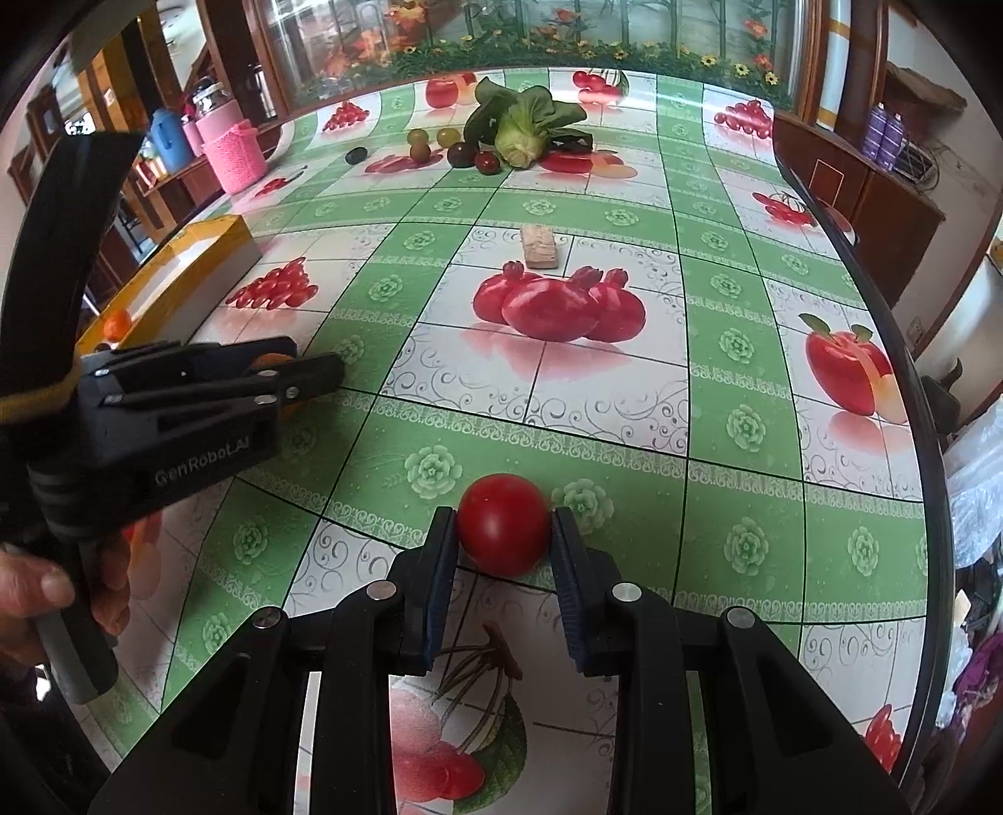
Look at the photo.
Please work out how wide the red tomato at column 503, row 524 is. (Unit: mm) No need to be exact. Digits only. 27
Looking at this photo, what's the depth of the red tomato at column 503, row 524? (Unit: mm) No need to be exact. Digits only. 105
